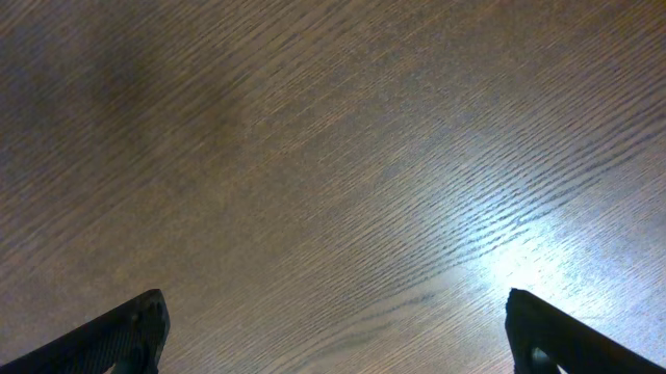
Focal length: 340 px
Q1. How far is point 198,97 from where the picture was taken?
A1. 0.194 metres

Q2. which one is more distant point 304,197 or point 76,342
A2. point 304,197

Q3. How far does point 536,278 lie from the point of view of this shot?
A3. 0.230 metres

